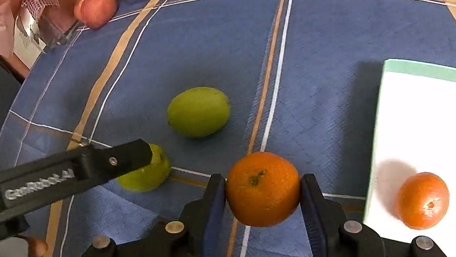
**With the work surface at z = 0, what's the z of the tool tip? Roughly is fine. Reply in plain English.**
The tips are 39 mm up.

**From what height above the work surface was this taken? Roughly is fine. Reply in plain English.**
The camera is at 167 mm.

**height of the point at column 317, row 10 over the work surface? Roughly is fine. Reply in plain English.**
It's 0 mm up.

